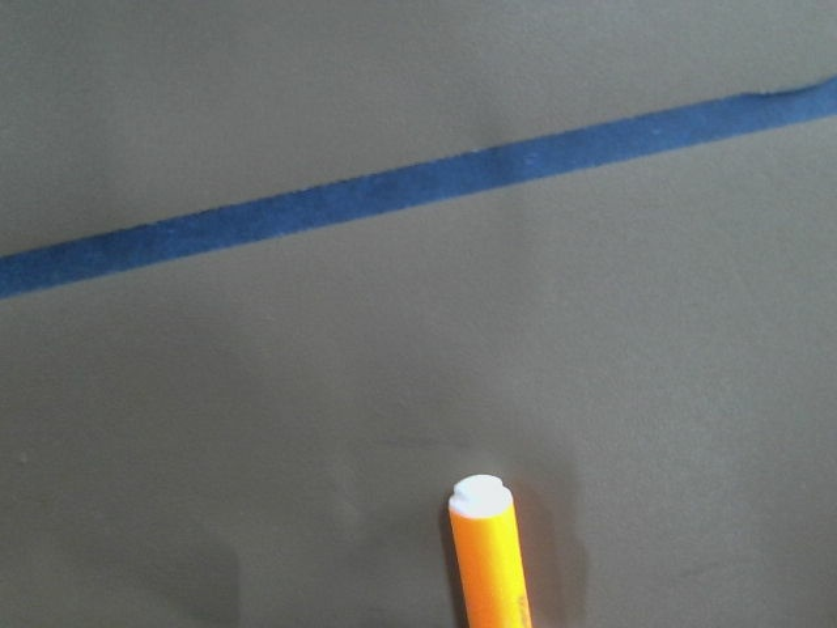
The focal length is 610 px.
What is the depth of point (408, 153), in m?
0.152
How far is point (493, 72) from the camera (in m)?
0.151
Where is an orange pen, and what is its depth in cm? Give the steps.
Pixel: (480, 504)
Endpoints: (457, 558), (518, 549)
Span in pixels = √((518 - 457)² + (558 - 549)²) = 62 px
Actual span ≈ 1.5 cm
Depth = focal length × actual span / span in pixels = 610 × 1.5 / 62 = 14.8 cm
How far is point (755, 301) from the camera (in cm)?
15.7
